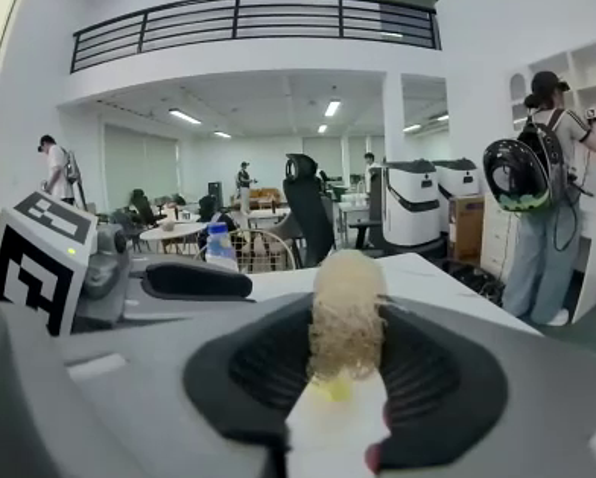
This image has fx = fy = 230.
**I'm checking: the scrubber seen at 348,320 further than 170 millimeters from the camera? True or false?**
False

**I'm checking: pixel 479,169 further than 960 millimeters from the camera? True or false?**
True

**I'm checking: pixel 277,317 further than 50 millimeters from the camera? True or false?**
True

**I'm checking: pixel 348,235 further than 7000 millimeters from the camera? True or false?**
False

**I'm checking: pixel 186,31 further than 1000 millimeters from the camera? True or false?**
True

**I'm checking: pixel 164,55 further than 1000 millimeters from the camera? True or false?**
True

